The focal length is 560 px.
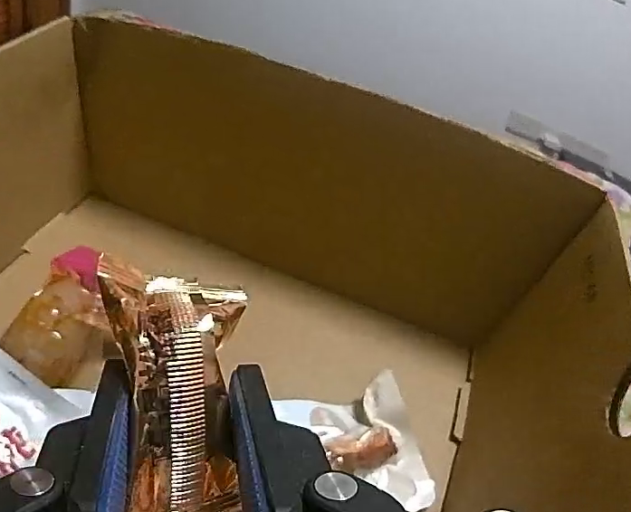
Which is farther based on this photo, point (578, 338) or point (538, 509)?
point (578, 338)

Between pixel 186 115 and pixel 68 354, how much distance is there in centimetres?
14.2

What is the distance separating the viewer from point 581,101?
1777 mm

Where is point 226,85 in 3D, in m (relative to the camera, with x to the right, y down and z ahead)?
(-0.043, -0.087, 0.274)

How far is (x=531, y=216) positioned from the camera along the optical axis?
10.43 inches

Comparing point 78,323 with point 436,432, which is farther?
point 436,432

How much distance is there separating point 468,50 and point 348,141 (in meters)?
1.73

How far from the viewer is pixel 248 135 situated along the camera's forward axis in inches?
11.29

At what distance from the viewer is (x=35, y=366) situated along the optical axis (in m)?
0.21

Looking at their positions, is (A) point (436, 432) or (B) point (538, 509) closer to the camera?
(B) point (538, 509)

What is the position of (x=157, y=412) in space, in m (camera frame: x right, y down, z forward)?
(-0.030, 0.031, 0.104)

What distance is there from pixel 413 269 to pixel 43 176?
21.4 cm

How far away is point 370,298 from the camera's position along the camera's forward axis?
1.060 feet

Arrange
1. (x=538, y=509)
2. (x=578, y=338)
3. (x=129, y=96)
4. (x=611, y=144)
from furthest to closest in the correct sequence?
(x=611, y=144)
(x=129, y=96)
(x=578, y=338)
(x=538, y=509)

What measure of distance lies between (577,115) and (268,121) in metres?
1.87

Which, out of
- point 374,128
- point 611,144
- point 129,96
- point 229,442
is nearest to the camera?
point 229,442

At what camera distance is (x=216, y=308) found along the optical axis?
116 millimetres

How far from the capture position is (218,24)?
6.385 feet

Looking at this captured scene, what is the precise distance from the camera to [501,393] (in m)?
0.26

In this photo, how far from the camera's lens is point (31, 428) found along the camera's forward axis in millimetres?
191

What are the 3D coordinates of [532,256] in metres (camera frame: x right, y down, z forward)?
(0.114, 0.001, 0.276)

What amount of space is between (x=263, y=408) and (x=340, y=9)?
6.307 feet

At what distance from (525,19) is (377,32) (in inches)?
20.68
